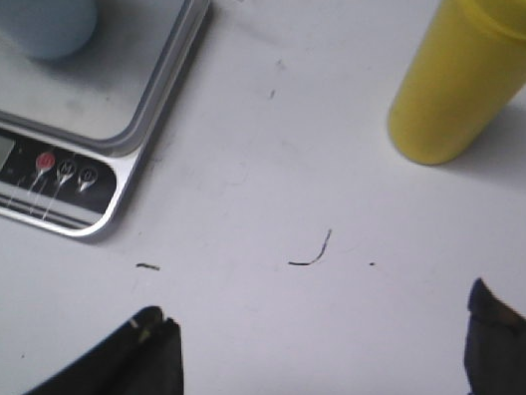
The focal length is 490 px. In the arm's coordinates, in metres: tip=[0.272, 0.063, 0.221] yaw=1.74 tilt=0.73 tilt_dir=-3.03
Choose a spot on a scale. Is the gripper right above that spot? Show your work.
Scale: pixel (78, 115)
Going straight down, the gripper lands at: (306, 372)
Gap right in the picture ≈ -0.142 m
Gap up in the picture ≈ 0.151 m
Picture right, in the arm's axes = (cos(yaw), sin(yaw)) = (cos(1.74), sin(1.74)) = (-0.168, 0.986)
Picture up, in the arm's axes = (-sin(yaw), cos(yaw)) = (-0.986, -0.168)
Move = gap right * picture right + gap up * picture up = -0.142 * (-0.168, 0.986) + 0.151 * (-0.986, -0.168) = (-0.125, -0.165) m
Goal = tip + move = (0.272, 0.063) + (-0.125, -0.165) = (0.147, -0.102) m
Distance to move = sqrt((-0.125)^2 + (-0.165)^2) = 0.207 m
Lined up (within 0.02 m)? 0.207 >= 0.02, so no
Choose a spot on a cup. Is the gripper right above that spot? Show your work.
Cup: pixel (45, 13)
Going straight down, the gripper lands at: (306, 372)
Gap right in the picture ≈ -0.143 m
Gap up in the picture ≈ 0.184 m
Picture right, in the arm's axes = (cos(yaw), sin(yaw)) = (cos(1.74), sin(1.74)) = (-0.168, 0.986)
Picture up, in the arm's axes = (-sin(yaw), cos(yaw)) = (-0.986, -0.168)
Move = gap right * picture right + gap up * picture up = -0.143 * (-0.168, 0.986) + 0.184 * (-0.986, -0.168) = (-0.157, -0.172) m
Goal = tip + move = (0.272, 0.063) + (-0.157, -0.172) = (0.115, -0.109) m
Distance to move = sqrt((-0.157)^2 + (-0.172)^2) = 0.233 m
Lined up (within 0.02 m)? 0.233 >= 0.02, so no
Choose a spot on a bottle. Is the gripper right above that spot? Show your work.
Bottle: pixel (496, 28)
Going straight down, the gripper lands at: (306, 372)
Gap right in the picture ≈ 0.077 m
Gap up in the picture ≈ 0.129 m
Picture right, in the arm's axes = (cos(yaw), sin(yaw)) = (cos(1.74), sin(1.74)) = (-0.168, 0.986)
Picture up, in the arm's axes = (-sin(yaw), cos(yaw)) = (-0.986, -0.168)
Move = gap right * picture right + gap up * picture up = 0.077 * (-0.168, 0.986) + 0.129 * (-0.986, -0.168) = (-0.140, 0.054) m
Goal = tip + move = (0.272, 0.063) + (-0.140, 0.054) = (0.132, 0.117) m
Distance to move = sqrt((-0.140)^2 + 0.054^2) = 0.150 m
Lined up (within 0.02 m)? 0.150 >= 0.02, so no
